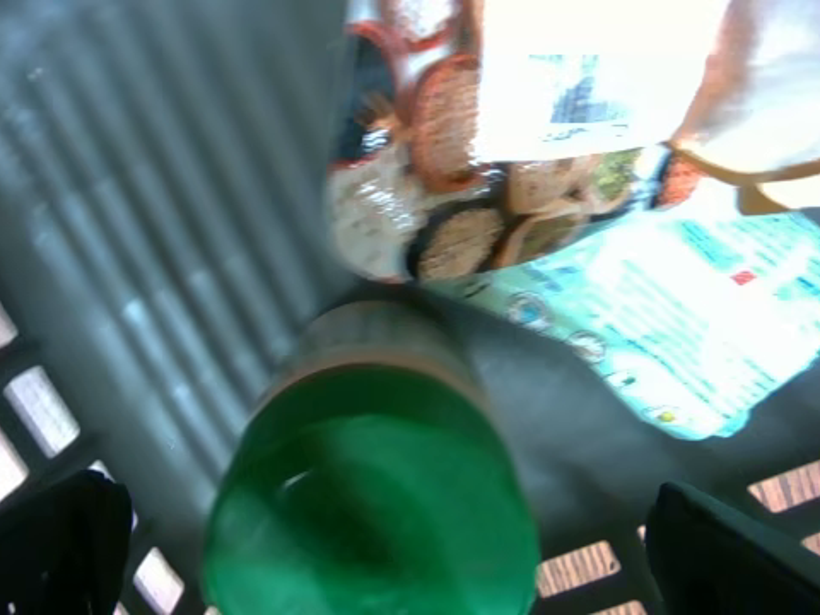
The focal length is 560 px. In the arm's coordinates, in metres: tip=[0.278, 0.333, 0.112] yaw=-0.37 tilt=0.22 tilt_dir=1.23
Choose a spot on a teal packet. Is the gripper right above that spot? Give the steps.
Teal packet: at (723, 308)
Spot straight below the gripper: (377, 492)
Gap right in the image ≈ 0.090 m
Gap up in the image ≈ 0.021 m
Image right, in the arm's axes = (cos(yaw), sin(yaw)) = (cos(-0.37), sin(-0.37)) = (0.932, -0.362)
Image up, in the arm's axes = (-sin(yaw), cos(yaw)) = (0.362, 0.932)
Move = gap right × image right + gap up × image up = 0.090 × (0.932, -0.362) + 0.021 × (0.362, 0.932) = (0.091, -0.013) m
Target = tip + move = (0.278, 0.333) + (0.091, -0.013) = (0.369, 0.320) m
Distance to move = √(0.091² + (-0.013)²) = 0.092 m
Lined up (within 0.02 m)? 0.092 ≥ 0.02, so no
